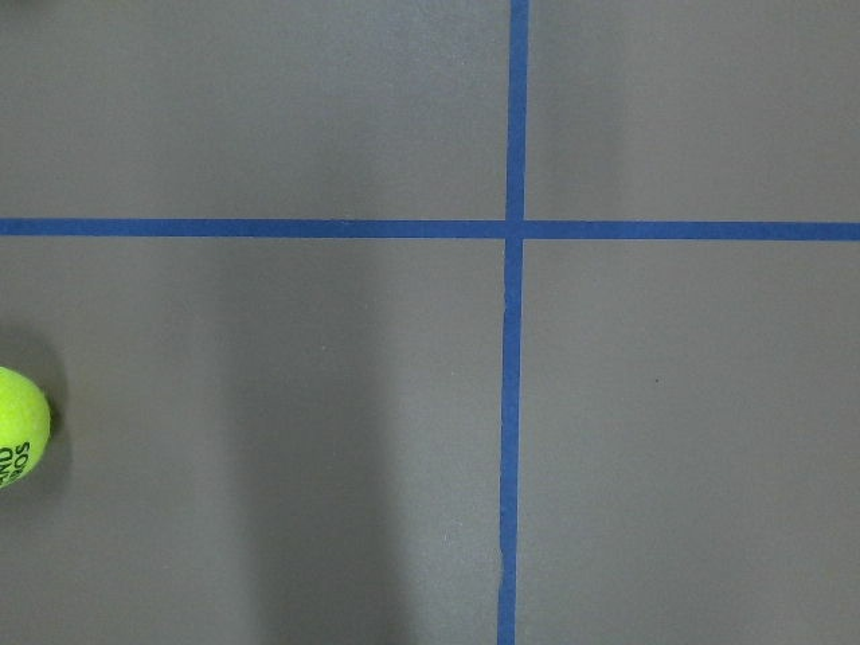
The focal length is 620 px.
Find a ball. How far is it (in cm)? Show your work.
Pixel: (24, 410)
Edges: (25, 378), (25, 475)
Size in the image = 475 - 378 = 97 px
Physical size ~ 5.1 cm
Distance = focal length * physical size / size in the image = 620 * 5.1 / 97 = 32.6 cm
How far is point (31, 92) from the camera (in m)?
0.350
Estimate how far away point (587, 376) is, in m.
0.351
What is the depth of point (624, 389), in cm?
35.1
